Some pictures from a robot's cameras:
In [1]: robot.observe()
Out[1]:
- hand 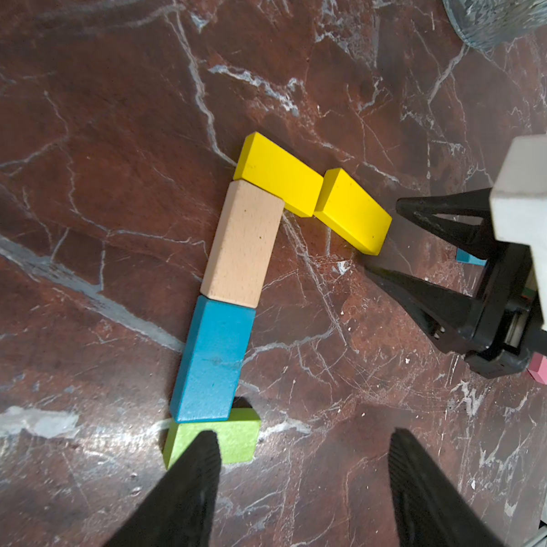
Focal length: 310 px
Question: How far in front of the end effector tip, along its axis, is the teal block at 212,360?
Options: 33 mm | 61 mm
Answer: 61 mm

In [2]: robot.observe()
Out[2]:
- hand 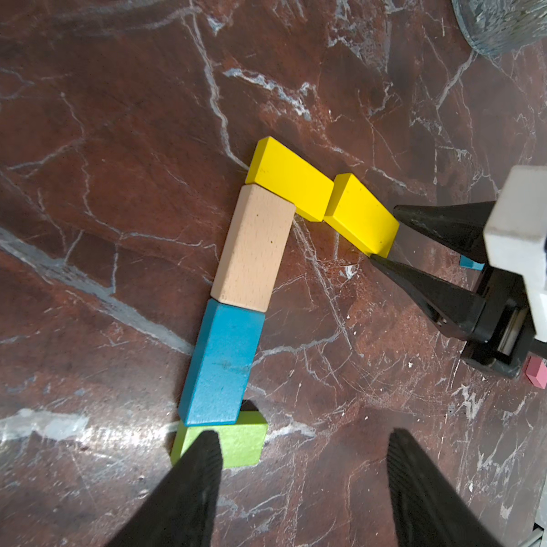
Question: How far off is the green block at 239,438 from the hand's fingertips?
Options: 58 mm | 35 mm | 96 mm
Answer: 96 mm

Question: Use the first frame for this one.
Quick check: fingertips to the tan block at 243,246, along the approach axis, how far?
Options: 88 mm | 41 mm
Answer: 88 mm

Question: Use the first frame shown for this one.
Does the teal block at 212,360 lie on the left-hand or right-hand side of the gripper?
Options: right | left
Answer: left

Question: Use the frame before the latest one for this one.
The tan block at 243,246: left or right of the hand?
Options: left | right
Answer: left

